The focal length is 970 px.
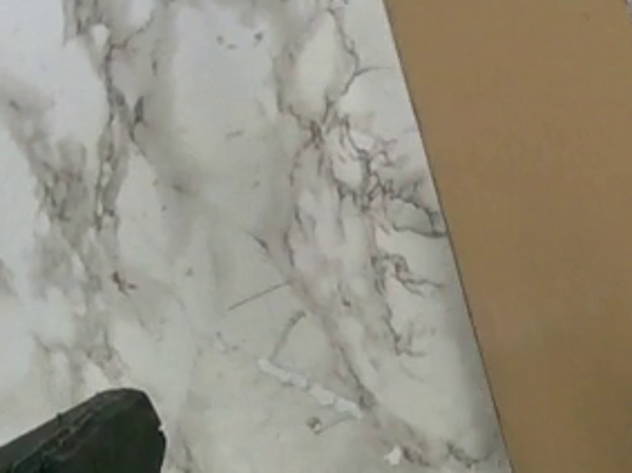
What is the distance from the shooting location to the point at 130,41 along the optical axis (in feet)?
1.695

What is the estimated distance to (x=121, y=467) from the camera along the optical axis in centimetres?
13.7

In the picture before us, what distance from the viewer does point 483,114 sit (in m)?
0.244

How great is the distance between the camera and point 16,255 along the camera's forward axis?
0.488 m

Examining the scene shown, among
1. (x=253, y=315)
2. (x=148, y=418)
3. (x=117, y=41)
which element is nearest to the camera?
(x=148, y=418)

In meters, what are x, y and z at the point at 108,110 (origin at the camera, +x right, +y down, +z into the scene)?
(-0.100, -0.062, 0.505)

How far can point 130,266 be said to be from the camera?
0.469 metres

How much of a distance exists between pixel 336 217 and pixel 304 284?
0.034m

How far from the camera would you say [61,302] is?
472mm

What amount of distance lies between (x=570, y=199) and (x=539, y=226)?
0.010m

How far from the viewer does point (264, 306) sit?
0.444 m

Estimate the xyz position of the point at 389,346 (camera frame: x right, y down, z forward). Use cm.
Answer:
(3.3, 4.8, 42.1)

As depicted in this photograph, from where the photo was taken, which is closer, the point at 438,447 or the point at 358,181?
the point at 438,447

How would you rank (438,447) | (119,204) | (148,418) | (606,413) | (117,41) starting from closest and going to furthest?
(148,418), (606,413), (438,447), (119,204), (117,41)

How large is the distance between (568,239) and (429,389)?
0.640 feet

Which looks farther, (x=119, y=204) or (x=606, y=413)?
(x=119, y=204)

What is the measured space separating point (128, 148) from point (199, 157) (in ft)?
0.124

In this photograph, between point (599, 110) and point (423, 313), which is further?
point (423, 313)

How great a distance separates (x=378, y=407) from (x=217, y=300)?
9.1cm

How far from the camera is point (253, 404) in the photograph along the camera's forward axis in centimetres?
42.9

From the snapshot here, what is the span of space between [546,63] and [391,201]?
204 mm

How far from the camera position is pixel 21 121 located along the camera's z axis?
516 millimetres

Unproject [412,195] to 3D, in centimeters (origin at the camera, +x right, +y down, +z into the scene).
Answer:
(4.5, -1.9, 44.4)
